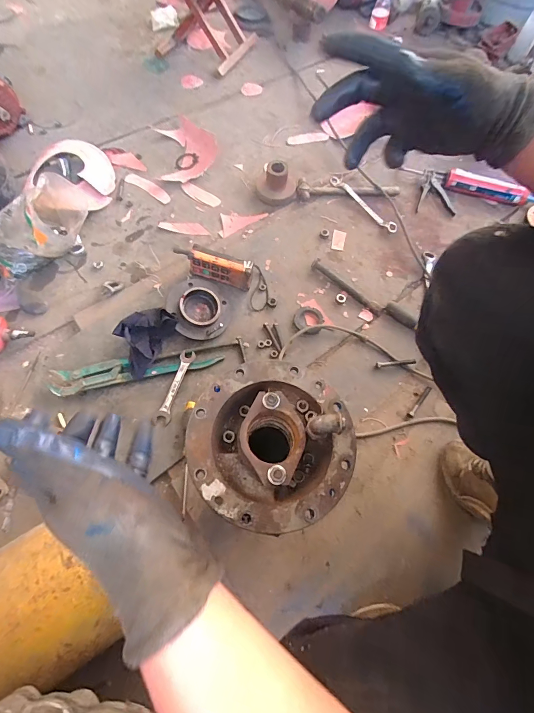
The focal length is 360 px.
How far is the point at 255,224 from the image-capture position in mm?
1012

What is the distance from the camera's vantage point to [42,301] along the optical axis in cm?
87.5

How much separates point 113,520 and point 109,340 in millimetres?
681

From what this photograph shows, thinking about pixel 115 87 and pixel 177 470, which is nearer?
pixel 177 470

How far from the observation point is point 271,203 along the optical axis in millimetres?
1050

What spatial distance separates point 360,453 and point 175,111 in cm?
122.6

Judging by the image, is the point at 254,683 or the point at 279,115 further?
the point at 279,115

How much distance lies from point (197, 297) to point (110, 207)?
0.413 metres

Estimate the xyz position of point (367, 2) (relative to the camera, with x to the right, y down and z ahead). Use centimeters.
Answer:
(43.1, -150.8, 153.1)

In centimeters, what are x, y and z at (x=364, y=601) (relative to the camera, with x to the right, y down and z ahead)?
(18.0, 45.4, 66.5)

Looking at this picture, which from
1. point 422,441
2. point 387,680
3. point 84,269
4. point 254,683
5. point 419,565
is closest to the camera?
point 254,683

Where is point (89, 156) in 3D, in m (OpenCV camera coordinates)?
(-0.509, -0.573, 1.028)

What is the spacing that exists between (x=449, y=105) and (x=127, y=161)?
3.363ft

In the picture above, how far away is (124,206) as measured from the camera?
101.1 cm

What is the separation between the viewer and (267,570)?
26.86 inches

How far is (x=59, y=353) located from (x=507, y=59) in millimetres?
2044

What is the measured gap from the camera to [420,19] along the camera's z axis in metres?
1.523

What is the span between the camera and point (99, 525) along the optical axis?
21.1 centimetres

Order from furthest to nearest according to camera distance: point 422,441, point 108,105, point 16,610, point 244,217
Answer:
1. point 108,105
2. point 244,217
3. point 422,441
4. point 16,610

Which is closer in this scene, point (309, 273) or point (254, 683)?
point (254, 683)

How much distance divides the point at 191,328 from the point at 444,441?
24.70 inches

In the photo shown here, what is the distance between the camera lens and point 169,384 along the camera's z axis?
0.799 metres

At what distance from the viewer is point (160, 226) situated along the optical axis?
0.996 meters
